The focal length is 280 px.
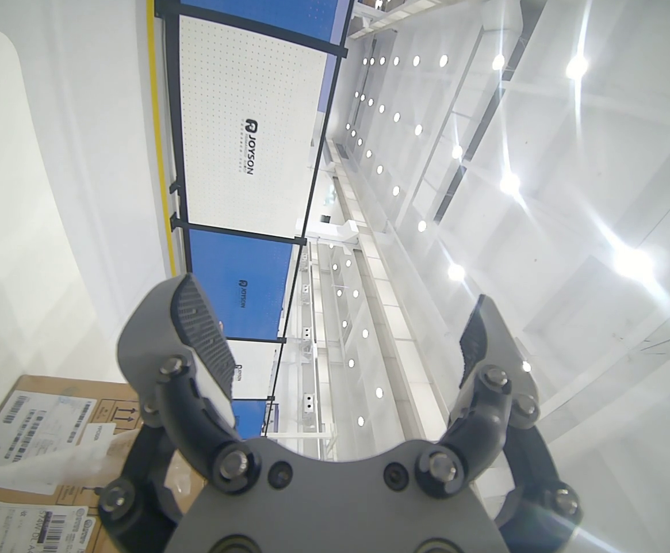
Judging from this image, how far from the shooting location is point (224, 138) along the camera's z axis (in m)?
2.046

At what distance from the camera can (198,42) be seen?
5.513 feet

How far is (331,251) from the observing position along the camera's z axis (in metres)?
9.196

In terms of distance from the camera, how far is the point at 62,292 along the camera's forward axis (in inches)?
14.03

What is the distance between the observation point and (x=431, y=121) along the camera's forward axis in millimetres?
6494

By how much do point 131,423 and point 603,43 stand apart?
586.3 centimetres

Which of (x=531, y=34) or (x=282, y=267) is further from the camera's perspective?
(x=531, y=34)

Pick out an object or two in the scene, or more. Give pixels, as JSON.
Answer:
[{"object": "labelled cardboard carton", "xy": [31, 433]}]

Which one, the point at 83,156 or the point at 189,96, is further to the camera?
the point at 189,96

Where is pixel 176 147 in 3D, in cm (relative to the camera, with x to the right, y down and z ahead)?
(-119.3, -97.2, 203.8)

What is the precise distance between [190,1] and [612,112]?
4.793 m

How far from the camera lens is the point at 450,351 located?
5.415 m

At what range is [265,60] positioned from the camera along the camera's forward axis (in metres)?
1.785

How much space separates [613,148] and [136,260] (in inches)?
211.00

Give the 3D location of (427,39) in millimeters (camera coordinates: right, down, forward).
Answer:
(2286, -5940, 6661)

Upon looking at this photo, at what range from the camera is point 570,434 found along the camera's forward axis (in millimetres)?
3598

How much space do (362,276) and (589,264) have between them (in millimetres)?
5231
